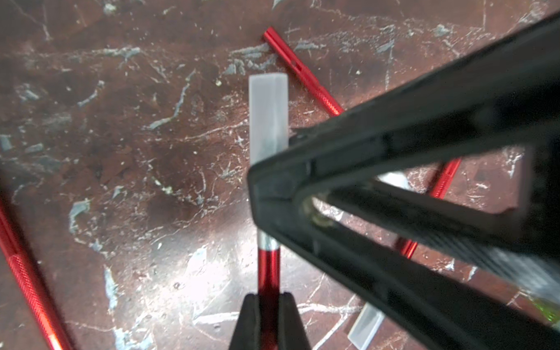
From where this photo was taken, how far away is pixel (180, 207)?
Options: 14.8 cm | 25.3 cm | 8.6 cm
14.8 cm
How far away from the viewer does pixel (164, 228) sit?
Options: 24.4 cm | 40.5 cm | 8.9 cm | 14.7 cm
14.7 cm
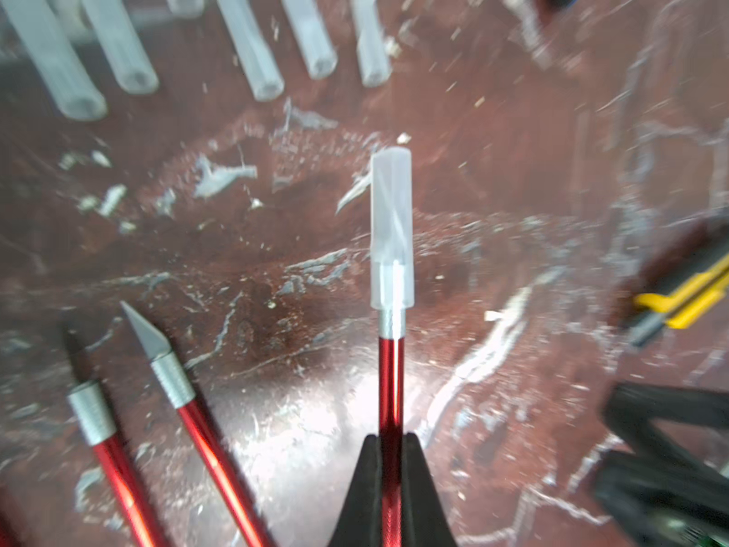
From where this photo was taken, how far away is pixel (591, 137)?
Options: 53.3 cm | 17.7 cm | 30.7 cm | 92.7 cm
17.7 cm
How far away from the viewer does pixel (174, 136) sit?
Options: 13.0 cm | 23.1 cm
13.0 cm
